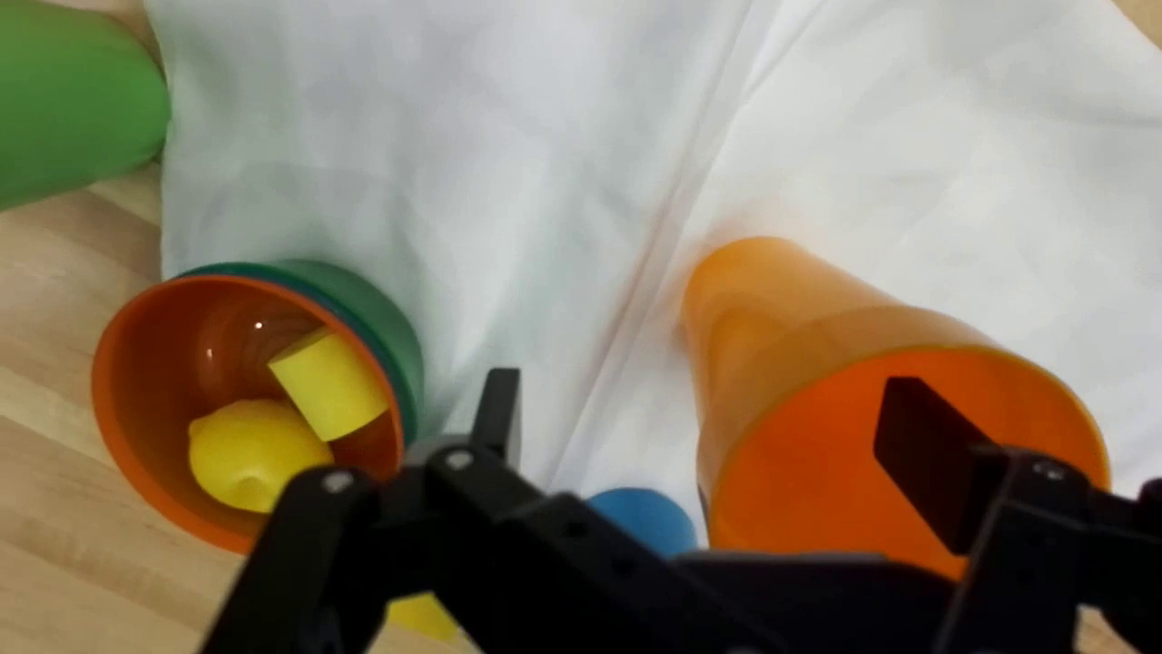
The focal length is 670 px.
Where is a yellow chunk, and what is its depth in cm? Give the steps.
Pixel: (330, 385)
Edges: (305, 340), (362, 427)
Span in the image = √((362 - 305)² + (427 - 340)²) = 104 px
True span ≈ 3.8 cm
Distance from the camera = focal length × true span / span in the image = 670 × 3.8 / 104 = 24.5 cm
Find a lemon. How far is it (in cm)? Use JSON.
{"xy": [259, 455], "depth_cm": 25.8}
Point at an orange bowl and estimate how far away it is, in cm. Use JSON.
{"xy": [169, 355], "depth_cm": 27.6}
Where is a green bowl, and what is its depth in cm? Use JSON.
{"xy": [387, 331], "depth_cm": 26.0}
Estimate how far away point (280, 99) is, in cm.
26.2
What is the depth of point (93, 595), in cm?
35.9
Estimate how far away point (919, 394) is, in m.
0.145
